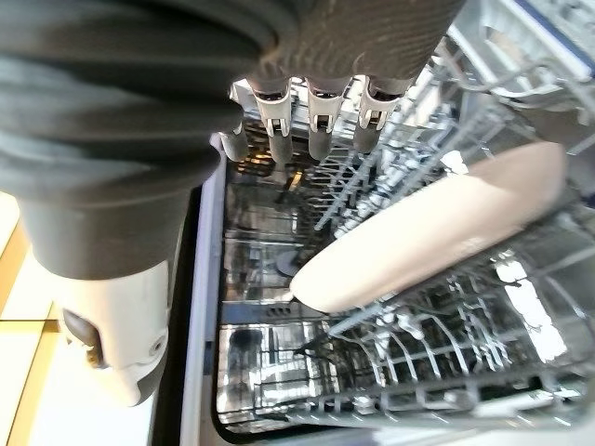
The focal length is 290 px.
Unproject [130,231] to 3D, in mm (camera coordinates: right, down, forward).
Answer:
(-33, -1, 63)

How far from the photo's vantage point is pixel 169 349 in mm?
271

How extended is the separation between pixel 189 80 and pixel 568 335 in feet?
0.984

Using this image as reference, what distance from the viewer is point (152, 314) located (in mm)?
82

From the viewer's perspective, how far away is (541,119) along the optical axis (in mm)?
198

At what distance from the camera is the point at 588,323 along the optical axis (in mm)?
203

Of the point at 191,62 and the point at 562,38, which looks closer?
the point at 191,62

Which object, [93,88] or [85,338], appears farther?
[85,338]

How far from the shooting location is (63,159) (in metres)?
0.051

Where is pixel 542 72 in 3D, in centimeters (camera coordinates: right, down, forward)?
(14.9, -9.5, 16.7)

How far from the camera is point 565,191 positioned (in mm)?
150

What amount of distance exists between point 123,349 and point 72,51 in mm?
73

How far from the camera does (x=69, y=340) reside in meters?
0.076

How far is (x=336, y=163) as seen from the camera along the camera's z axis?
0.493 metres

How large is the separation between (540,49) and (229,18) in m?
0.204

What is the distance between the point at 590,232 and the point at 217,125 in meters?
0.201

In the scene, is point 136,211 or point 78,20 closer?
point 78,20
